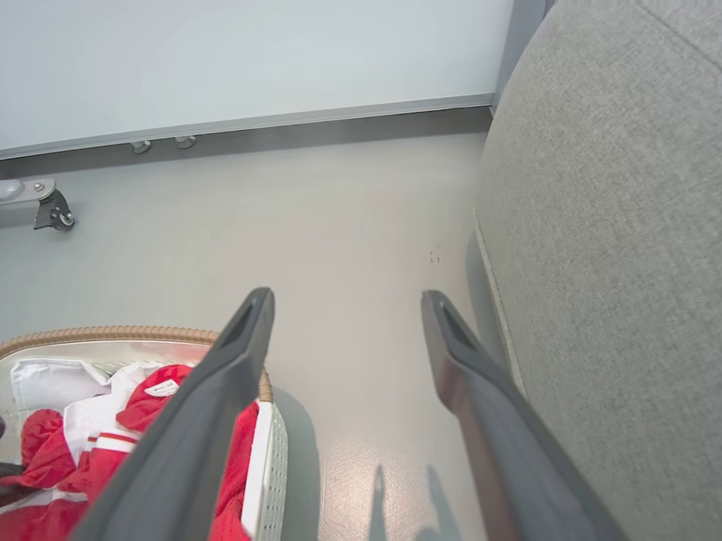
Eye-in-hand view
I wonder if pixel (x=115, y=261) is further away from the camera than pixel (x=511, y=216). Reply YES or NO. YES
please estimate depth for pixel (x=655, y=233)
A rough figure will do. Use a full sentence. As far as I can tell, pixel (x=655, y=233) is 16 centimeters from the camera.
Checking: how far is pixel (x=307, y=172) from my camera right now? A rough figure will do. Tell me briefly. The camera sees pixel (x=307, y=172) at a depth of 62 centimeters.
Give the depth of pixel (x=268, y=463) relative to the camera. A rough figure will do. Tell me briefly. Pixel (x=268, y=463) appears at a camera distance of 23 centimeters.
